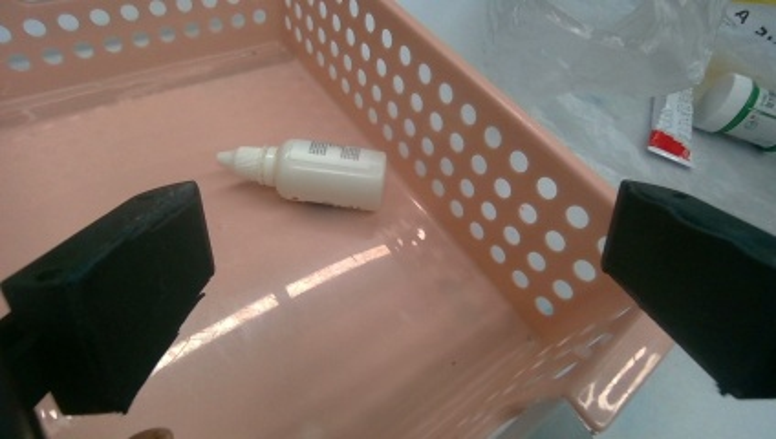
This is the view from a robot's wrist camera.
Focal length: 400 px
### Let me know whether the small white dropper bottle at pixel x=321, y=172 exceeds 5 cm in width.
No

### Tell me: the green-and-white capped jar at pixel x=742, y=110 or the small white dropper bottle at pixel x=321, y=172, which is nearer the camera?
small white dropper bottle

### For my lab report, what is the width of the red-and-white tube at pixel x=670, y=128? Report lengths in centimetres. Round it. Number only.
3

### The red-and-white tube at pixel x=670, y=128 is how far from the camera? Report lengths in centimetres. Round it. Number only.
28

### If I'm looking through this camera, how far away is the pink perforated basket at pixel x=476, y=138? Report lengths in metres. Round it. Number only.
0.17

